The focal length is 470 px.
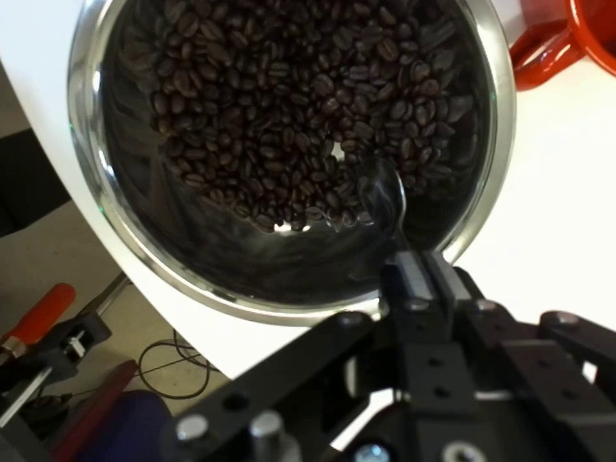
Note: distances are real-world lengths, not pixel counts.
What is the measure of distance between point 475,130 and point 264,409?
16.8cm

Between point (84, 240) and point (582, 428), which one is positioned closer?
point (582, 428)

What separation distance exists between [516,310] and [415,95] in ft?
0.615

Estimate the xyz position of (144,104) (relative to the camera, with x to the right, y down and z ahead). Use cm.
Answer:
(-8.4, -6.5, 24.8)

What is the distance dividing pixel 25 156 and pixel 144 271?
23.3 cm

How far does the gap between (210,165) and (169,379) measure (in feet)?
4.654

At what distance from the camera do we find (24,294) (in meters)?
1.386

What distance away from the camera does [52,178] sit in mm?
505

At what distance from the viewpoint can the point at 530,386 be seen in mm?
90

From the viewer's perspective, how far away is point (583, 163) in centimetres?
28.4

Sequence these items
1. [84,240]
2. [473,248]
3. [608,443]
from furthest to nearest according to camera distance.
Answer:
[84,240], [473,248], [608,443]

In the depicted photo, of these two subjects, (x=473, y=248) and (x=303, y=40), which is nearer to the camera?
(x=303, y=40)

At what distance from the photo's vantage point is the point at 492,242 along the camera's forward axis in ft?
1.025

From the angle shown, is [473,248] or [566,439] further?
[473,248]

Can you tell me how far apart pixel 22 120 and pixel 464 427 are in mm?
1352

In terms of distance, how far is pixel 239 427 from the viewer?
8.4cm

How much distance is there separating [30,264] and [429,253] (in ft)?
4.683

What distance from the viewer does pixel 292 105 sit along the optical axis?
0.263 meters

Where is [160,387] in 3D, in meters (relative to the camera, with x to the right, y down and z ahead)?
(-0.474, 0.505, 1.550)

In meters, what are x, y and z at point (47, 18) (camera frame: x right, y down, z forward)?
(-0.152, -0.125, 0.286)

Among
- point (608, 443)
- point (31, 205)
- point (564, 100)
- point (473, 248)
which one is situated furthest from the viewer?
point (31, 205)

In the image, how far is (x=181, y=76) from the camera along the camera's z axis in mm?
247

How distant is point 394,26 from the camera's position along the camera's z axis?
22.7 centimetres
